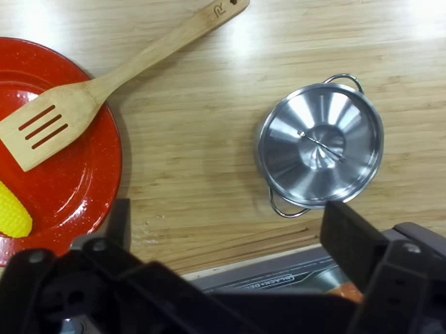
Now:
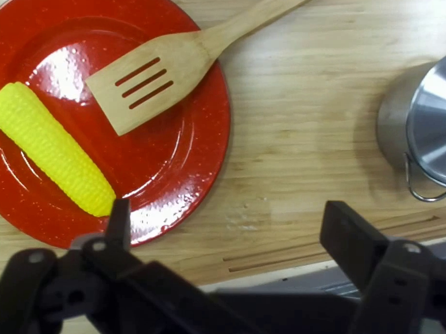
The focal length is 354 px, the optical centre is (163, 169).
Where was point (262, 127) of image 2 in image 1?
[155, 156]
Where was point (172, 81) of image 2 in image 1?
[66, 124]
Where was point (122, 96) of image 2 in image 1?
[25, 138]
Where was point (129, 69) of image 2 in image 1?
[29, 116]
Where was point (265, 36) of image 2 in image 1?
[151, 79]
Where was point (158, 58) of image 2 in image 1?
[53, 106]
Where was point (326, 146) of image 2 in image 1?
[212, 170]
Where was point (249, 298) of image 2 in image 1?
on the gripper
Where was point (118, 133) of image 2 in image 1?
[24, 170]
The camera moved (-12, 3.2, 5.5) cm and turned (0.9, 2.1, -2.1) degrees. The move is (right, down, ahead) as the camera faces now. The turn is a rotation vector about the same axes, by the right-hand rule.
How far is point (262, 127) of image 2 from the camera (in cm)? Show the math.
In image 1: (155, 156)
Lens distortion: small
Corrected for the turn = (155, 156) rotated by (-0.9, -2.1, 2.1) degrees = (142, 161)
Shift in x = 142 − 262 = -120 px
Pixels from centre = 142 − 163 = -21 px
Depth = (focal length × move right − pixels from centre × move ahead) ÷ shift = (354 × (-12) − (-21) × 5.5) ÷ (-120) = (-4248 − (-115.5)) ÷ (-120) = -4132.5 ÷ (-120) = 34.4 cm
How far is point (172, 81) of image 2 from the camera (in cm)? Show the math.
In image 1: (66, 124)
Lens distortion: small
Corrected for the turn = (66, 124) rotated by (-0.9, -2.1, 2.1) degrees = (54, 125)
Shift in x = 54 − 172 = -118 px
Pixels from centre = 54 − 163 = -109 px
Depth = (focal length × move right − pixels from centre × move ahead) ÷ shift = (354 × (-12) − (-109) × 5.5) ÷ (-118) = (-4248 − (-599.5)) ÷ (-118) = -3648.5 ÷ (-118) = 30.9 cm
